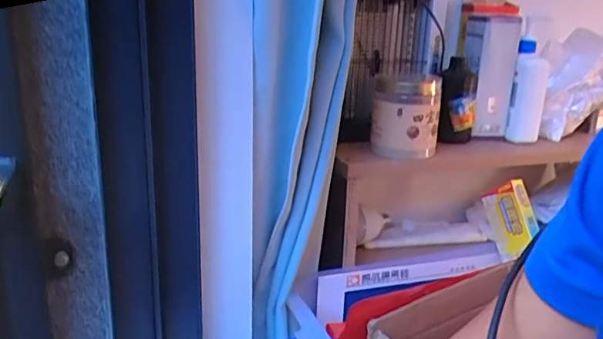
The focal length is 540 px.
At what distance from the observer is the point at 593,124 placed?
0.900 m

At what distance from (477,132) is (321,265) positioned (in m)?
0.343

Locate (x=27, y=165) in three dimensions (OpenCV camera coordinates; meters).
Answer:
(-0.233, -0.004, 0.458)

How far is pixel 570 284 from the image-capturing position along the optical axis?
11.46 inches

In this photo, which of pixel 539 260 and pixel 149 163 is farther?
pixel 149 163

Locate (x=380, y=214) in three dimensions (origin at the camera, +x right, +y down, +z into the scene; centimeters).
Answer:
(13.1, 7.5, 89.1)

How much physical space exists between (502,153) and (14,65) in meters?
0.667

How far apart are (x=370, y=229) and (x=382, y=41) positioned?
306 mm

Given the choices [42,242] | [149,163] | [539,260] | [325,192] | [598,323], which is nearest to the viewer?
[598,323]

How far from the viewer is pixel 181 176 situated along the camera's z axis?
569mm

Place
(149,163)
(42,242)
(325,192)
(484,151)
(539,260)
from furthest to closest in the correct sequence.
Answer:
(484,151) > (325,192) > (149,163) > (42,242) > (539,260)

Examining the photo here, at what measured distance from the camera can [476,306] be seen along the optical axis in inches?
23.32

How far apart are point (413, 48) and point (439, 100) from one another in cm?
12.8

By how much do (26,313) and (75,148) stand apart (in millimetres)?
155

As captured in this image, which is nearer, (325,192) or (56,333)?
(56,333)

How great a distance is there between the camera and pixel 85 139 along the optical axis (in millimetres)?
476

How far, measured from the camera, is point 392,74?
79.2 centimetres

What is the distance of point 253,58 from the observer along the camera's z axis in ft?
1.511

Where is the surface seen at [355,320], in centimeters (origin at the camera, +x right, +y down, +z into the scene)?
(6.1, 17.1, 61.3)

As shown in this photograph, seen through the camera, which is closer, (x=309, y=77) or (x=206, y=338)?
(x=309, y=77)

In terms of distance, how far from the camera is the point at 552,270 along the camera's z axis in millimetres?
309

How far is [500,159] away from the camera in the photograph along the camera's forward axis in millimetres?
827

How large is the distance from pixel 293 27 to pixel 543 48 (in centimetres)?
54.4
